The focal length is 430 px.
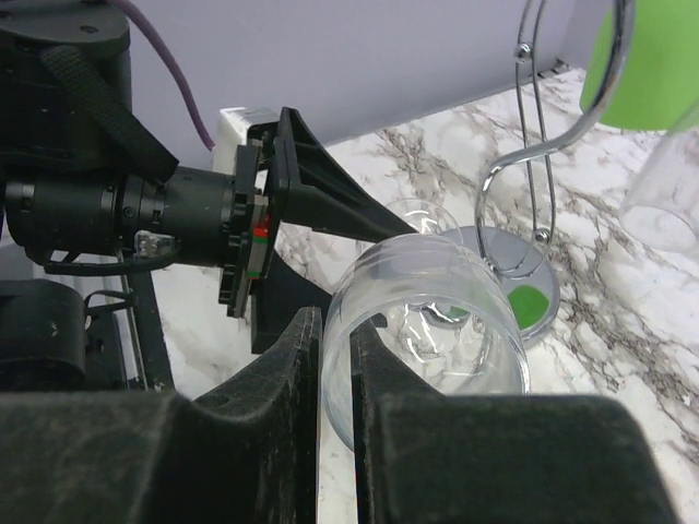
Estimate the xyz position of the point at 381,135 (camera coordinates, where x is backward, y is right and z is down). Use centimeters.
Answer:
(-60.0, 4.0, -18.1)

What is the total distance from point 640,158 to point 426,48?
12.67 inches

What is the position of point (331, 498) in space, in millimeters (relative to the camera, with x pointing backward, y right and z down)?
(-327, -16, 180)

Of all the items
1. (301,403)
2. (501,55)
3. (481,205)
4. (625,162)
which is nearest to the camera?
(301,403)

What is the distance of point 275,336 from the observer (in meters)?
0.254

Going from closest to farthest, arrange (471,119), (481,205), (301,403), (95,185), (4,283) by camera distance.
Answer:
(301,403) < (95,185) < (4,283) < (481,205) < (471,119)

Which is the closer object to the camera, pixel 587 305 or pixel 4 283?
pixel 4 283

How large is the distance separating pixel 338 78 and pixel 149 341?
0.404m

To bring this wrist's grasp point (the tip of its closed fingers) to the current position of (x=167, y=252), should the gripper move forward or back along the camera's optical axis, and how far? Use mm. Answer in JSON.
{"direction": "forward", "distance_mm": 73}

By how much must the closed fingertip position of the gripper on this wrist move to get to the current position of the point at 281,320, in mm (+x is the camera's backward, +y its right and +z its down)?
(-113, -38, 14)

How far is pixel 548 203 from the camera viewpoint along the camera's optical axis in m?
0.505

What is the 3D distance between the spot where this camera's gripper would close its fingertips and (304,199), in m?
0.075

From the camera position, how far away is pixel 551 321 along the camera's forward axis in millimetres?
398

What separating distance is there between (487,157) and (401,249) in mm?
446

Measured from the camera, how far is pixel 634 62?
10.77 inches

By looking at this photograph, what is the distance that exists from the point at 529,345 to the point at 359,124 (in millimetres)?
409

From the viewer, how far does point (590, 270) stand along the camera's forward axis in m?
0.444

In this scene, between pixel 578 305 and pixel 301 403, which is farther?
pixel 578 305

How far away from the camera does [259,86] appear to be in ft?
1.754

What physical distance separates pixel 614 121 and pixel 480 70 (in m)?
0.421

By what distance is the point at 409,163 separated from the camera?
1.839 feet

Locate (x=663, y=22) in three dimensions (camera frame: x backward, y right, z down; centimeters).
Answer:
(-25.5, 18.7, -14.6)

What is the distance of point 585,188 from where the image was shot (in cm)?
51.8

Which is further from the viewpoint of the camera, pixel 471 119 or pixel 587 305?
pixel 471 119

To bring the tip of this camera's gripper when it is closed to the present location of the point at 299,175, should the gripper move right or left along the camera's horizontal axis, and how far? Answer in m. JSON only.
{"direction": "left", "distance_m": 0.022}

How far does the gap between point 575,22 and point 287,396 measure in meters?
0.820

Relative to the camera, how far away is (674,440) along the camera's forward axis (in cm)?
34.0
